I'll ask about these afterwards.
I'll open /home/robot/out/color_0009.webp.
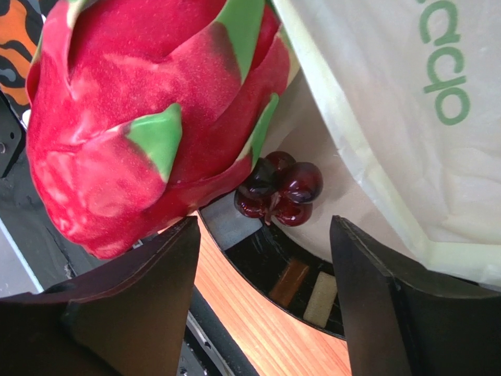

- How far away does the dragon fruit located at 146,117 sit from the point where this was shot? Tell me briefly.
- Depth: 10.3 centimeters.
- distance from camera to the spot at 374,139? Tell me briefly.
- Approximately 14.5 centimeters.
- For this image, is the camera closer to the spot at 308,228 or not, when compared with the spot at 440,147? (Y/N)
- N
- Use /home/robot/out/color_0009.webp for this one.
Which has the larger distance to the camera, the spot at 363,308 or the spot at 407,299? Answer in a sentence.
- The more distant is the spot at 363,308.
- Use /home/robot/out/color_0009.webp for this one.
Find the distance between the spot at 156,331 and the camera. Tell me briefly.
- 9.6 centimeters, roughly.
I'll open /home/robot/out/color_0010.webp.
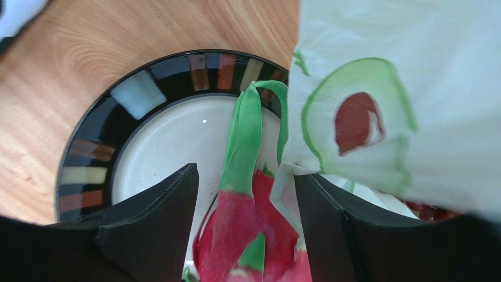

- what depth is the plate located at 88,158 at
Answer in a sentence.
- The plate located at 88,158 sits about 16.9 centimeters away.
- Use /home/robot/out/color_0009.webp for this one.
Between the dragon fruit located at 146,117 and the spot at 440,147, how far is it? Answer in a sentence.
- My estimate is 11.8 centimeters.
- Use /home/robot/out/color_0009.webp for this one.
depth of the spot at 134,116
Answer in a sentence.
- I'd say 10.5 centimeters.
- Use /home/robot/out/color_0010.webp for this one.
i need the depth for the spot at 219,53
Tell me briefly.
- 17.6 centimeters or so.
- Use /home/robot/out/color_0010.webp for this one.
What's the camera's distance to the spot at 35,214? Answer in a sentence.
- That's 18.6 centimeters.
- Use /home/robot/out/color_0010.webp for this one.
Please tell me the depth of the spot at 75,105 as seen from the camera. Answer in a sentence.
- It's about 18.0 centimeters away.
